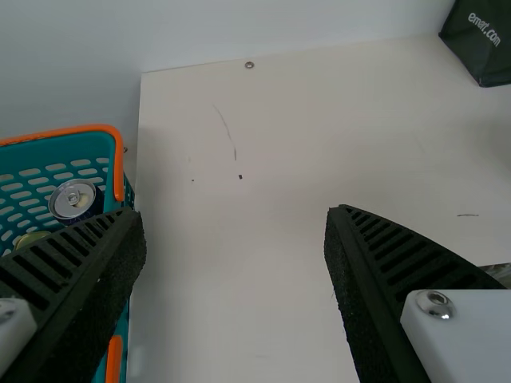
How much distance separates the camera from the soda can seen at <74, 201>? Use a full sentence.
Relative to the camera, the soda can seen at <74, 201> sits at a depth of 0.36 m.
